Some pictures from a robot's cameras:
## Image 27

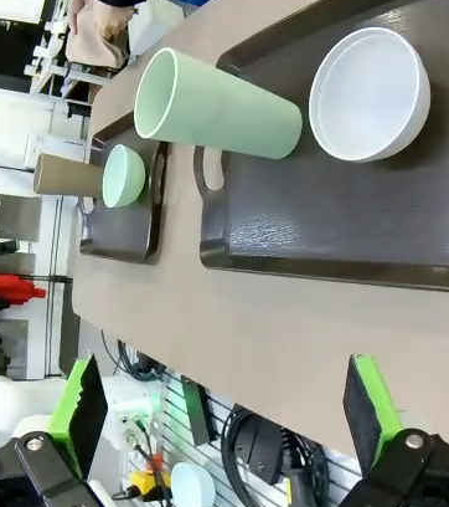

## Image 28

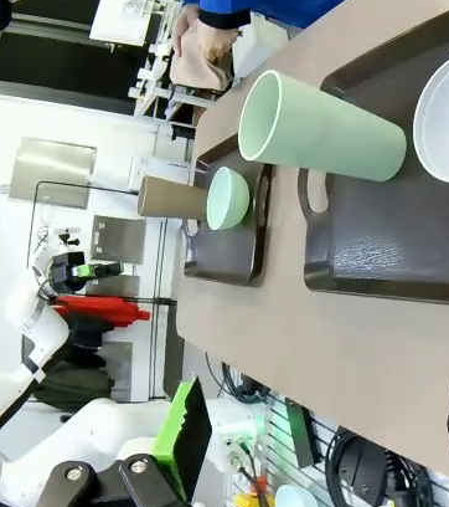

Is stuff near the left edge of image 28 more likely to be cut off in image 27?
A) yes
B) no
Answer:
A) yes
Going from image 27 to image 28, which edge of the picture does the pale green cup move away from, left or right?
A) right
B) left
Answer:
B) left
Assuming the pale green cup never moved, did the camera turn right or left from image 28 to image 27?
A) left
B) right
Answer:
B) right
